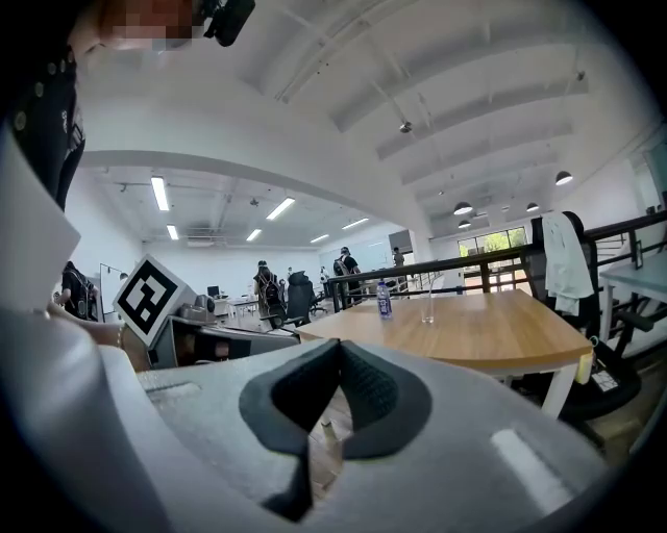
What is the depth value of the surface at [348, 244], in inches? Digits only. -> 251.0
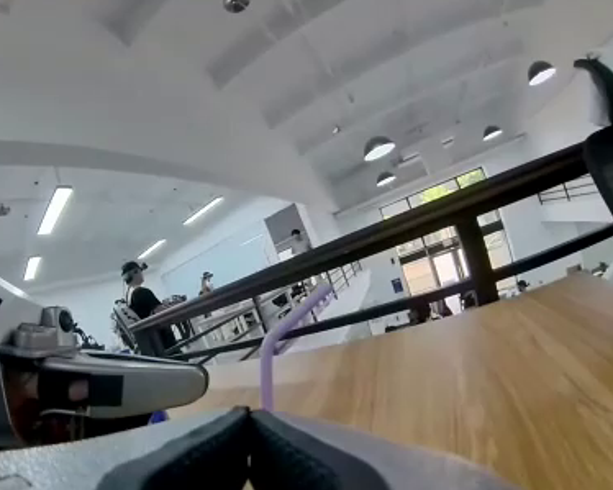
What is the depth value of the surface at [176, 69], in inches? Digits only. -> 98.1
